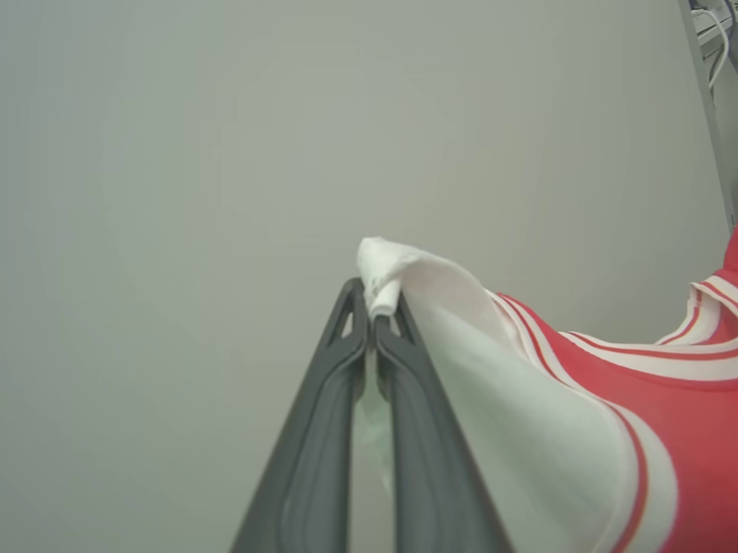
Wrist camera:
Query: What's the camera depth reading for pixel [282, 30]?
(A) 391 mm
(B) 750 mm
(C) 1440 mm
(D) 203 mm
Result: A
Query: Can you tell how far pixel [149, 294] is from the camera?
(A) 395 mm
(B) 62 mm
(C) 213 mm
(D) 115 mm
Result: A
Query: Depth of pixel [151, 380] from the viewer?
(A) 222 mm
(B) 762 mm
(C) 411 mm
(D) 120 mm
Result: C
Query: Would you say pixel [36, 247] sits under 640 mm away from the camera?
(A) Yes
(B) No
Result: A
